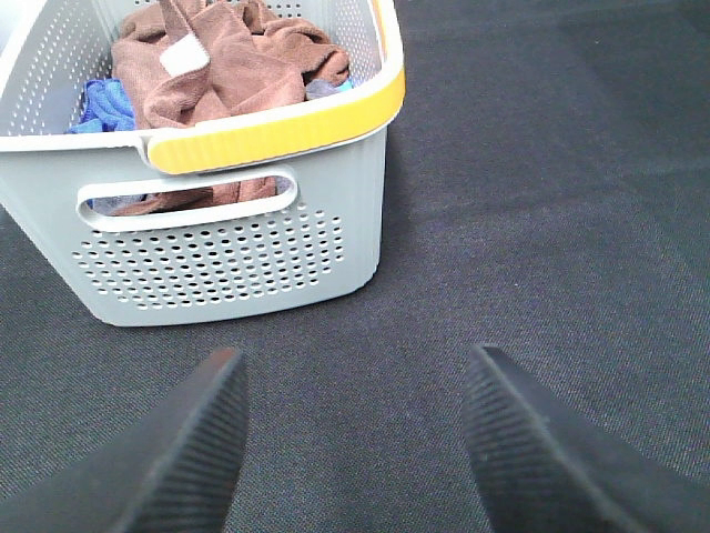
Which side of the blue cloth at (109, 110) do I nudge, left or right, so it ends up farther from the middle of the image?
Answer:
right
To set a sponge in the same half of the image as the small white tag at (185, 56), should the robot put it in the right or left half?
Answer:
left
